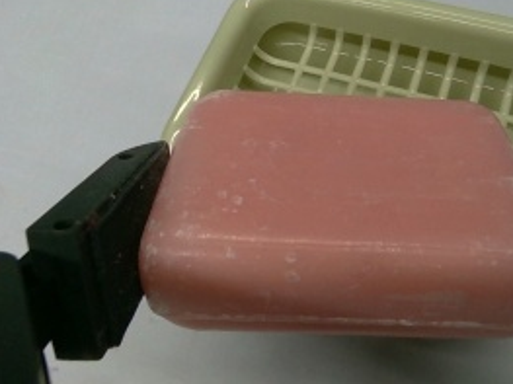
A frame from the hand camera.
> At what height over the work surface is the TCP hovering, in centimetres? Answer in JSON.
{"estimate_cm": 3.5}
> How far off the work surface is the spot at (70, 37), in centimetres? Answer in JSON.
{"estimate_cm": 0.0}
